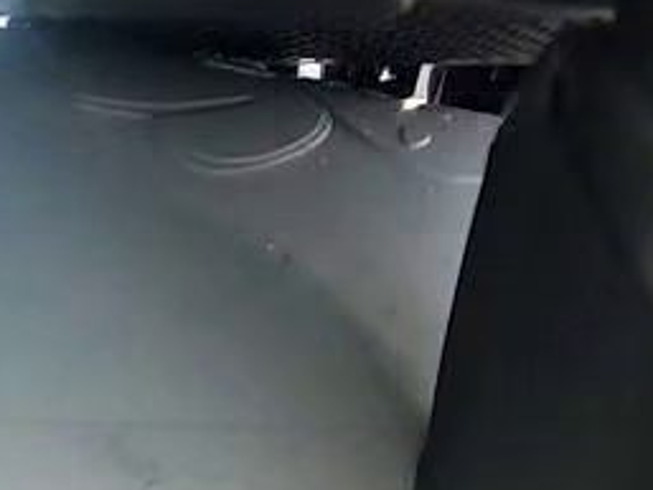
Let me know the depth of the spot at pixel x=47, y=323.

~7cm

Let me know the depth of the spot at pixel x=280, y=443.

~7cm

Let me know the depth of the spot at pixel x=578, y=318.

~6cm

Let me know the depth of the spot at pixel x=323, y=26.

~7cm

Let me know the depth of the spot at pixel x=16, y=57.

~7cm

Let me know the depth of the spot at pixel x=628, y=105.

~5cm

